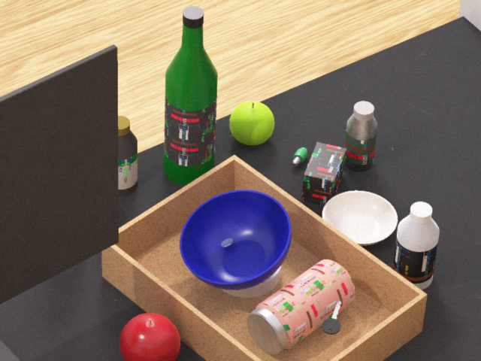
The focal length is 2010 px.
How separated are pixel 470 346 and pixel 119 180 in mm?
573

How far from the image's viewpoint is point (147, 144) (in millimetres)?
4110

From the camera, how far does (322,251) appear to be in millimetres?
2894

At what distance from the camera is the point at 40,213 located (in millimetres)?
2590

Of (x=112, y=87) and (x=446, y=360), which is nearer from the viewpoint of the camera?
(x=112, y=87)

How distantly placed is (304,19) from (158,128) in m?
0.483

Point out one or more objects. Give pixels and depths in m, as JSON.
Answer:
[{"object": "bottle", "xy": [361, 138], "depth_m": 3.001}]

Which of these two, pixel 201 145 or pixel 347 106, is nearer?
pixel 201 145

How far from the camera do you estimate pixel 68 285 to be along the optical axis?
285.6 cm

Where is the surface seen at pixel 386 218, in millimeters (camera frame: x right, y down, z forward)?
(215, 56, 2961)

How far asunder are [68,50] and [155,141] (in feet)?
1.123

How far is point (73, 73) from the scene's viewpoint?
2.472m

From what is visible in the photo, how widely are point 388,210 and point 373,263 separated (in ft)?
0.562

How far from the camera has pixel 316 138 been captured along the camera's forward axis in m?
3.100

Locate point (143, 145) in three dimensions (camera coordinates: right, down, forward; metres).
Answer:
(-0.197, -0.071, 4.107)

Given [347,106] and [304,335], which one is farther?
[347,106]

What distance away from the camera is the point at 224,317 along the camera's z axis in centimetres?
281.9

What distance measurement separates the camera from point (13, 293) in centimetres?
265.0
